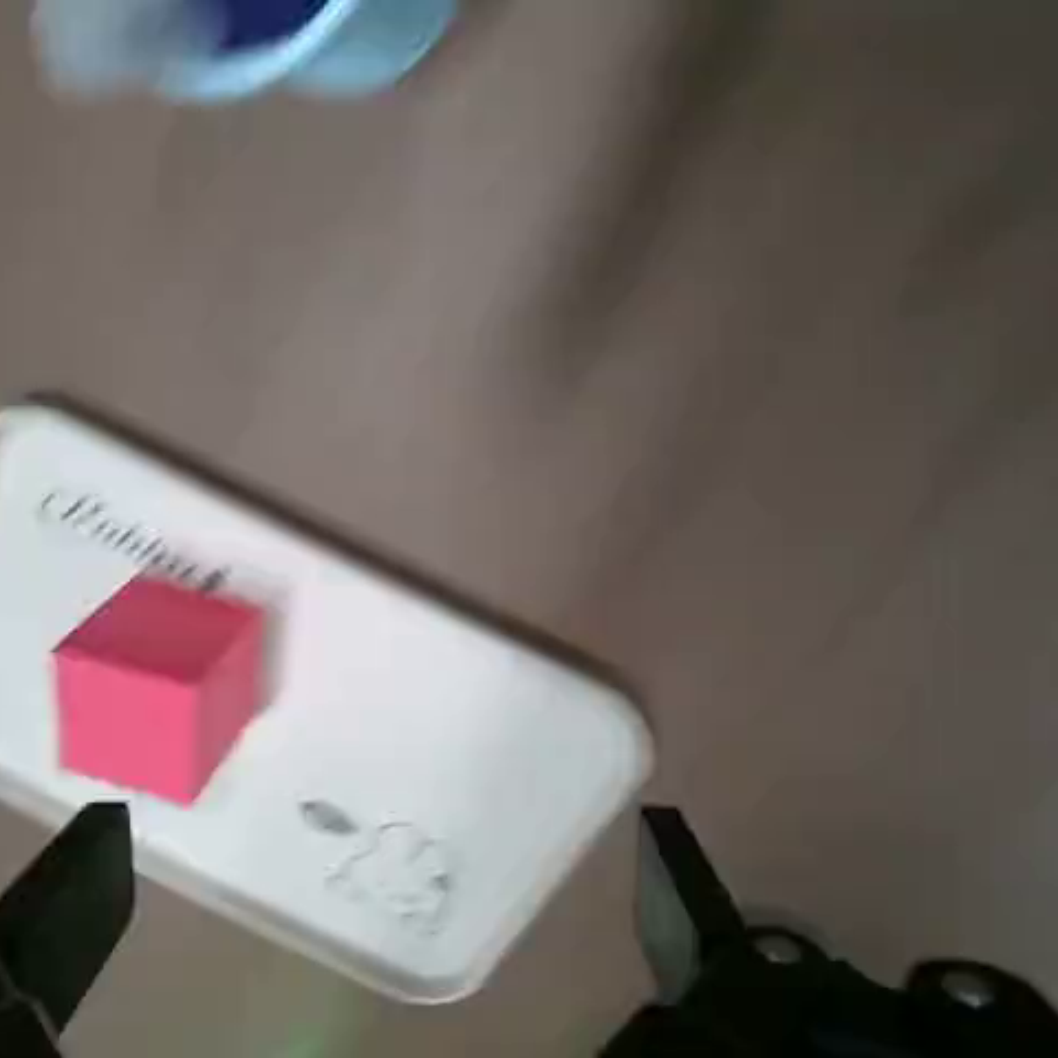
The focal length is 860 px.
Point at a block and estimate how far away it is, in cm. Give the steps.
Position in the image: (157, 673)
Opposite edges: (128, 787), (182, 587)
Apparent span = sqrt((182 - 128)^2 + (787 - 587)^2) = 207 px
True span ≈ 8.4 cm
Depth = focal length * true span / apparent span = 860 * 8.4 / 207 = 34.9 cm
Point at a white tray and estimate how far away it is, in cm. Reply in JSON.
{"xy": [433, 765], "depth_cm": 38.7}
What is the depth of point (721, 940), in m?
0.10
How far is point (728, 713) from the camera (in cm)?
34.8
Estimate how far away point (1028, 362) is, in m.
0.27
